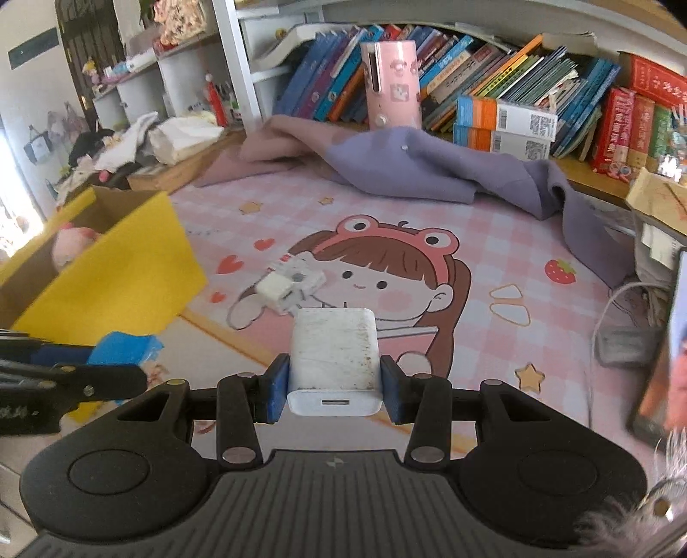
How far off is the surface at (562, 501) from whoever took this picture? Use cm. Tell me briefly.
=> Maybe 3.6 centimetres.
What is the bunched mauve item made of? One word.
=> Fabric
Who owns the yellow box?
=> The photo doesn't show who owns it.
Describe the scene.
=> A black gripper holds a white rounded block above a table with a pink checked cover showing a cartoon girl. A row of books stands on a shelf at the back, with a mauve cloth bunched up in front of it. A yellow box sits on the left, and cluttered shelves are visible behind it.
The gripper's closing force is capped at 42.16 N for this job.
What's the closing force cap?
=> The closing force is capped at 42.16 N.
